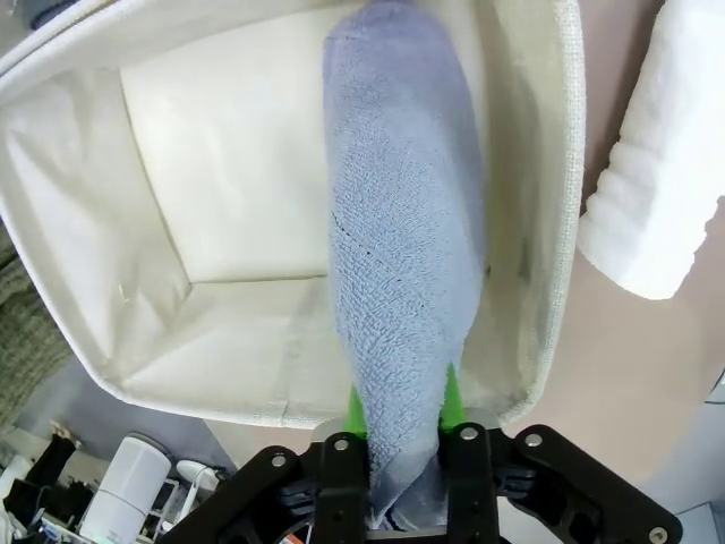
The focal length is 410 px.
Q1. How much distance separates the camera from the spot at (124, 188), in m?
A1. 0.261 m.

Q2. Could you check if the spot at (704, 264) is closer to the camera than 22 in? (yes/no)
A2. Yes.

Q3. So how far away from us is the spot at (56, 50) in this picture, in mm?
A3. 116 mm.

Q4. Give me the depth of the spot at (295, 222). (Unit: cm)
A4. 29.8 cm.

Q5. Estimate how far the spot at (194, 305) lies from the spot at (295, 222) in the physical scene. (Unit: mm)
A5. 105 mm.

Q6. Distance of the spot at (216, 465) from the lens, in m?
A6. 2.415 m.

